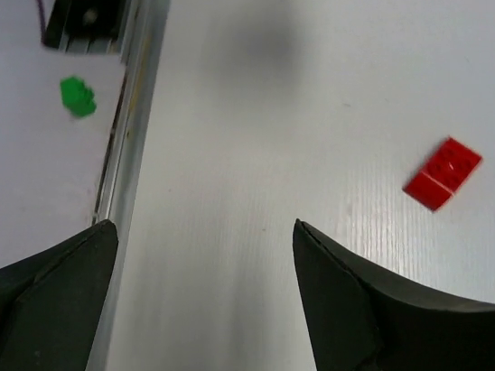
the red lego @ [454, 162] span across ... 0.031 meters.
object length the red lego @ [454, 162] ... 0.059 meters.
the red lego @ [454, 162] distance from viewpoint ... 0.290 meters.
